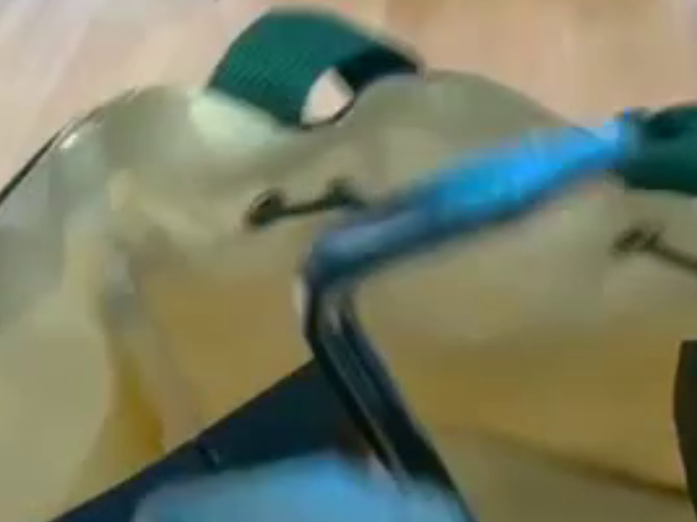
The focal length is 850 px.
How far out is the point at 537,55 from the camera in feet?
1.185

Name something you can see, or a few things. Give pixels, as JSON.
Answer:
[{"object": "thin shaft", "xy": [464, 196]}]

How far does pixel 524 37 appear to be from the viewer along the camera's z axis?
0.369 metres

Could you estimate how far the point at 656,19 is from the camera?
365mm

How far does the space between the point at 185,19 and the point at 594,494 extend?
29.2cm

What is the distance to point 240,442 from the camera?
0.077 m

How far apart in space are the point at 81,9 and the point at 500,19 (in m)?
0.204

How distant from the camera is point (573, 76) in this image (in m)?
0.351

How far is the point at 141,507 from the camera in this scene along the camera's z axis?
0.216ft

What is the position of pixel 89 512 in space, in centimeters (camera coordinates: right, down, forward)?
(-1.9, 1.9, 6.6)

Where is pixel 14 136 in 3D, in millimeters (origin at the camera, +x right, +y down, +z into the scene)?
(-140, -54, 373)

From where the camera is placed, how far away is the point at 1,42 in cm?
41.3

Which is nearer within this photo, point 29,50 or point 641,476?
point 641,476

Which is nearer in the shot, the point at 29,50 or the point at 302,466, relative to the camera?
the point at 302,466

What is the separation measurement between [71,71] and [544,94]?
21.3 centimetres

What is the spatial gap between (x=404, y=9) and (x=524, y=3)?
0.056 meters

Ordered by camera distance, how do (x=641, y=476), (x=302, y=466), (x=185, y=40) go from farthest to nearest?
(x=185, y=40)
(x=641, y=476)
(x=302, y=466)

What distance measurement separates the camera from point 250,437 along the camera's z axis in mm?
77
